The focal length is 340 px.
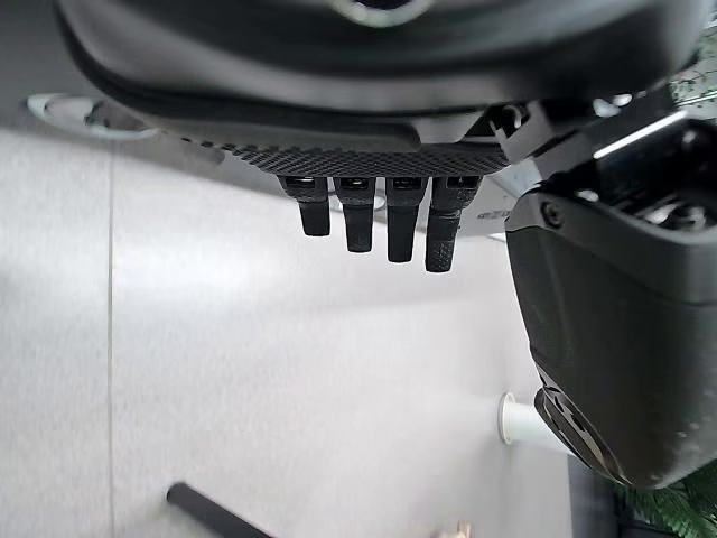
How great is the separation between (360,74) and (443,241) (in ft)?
0.415

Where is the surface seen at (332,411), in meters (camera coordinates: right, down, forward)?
(-0.101, 0.315, 0.815)

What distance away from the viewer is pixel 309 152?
0.082 metres

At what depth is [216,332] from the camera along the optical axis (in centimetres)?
60.6

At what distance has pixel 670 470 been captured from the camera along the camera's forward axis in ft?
0.198

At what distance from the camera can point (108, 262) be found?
1.586 ft

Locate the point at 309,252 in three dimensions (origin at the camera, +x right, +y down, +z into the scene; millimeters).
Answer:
(-152, -66, 797)

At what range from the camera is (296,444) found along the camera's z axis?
72.5 centimetres

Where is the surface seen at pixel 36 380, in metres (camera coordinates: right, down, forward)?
(-0.415, 0.123, 0.413)

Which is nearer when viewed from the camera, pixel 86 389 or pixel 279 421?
pixel 86 389

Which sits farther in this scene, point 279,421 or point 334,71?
point 279,421

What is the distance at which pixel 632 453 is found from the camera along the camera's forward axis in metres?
0.063

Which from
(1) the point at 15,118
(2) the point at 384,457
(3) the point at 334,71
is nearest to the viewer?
(3) the point at 334,71

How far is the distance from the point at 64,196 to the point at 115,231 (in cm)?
7.0

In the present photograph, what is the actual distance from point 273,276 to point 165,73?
690 millimetres

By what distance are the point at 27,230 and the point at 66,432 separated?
25.9cm

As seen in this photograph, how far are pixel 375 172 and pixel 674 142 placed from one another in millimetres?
63

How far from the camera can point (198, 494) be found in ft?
1.716

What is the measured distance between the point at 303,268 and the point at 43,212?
1.435ft

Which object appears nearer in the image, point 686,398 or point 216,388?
point 686,398

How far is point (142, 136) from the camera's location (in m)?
0.523

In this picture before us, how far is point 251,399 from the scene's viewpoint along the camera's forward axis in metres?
0.649

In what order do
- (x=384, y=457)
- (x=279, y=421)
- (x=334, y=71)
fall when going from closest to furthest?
(x=334, y=71)
(x=279, y=421)
(x=384, y=457)
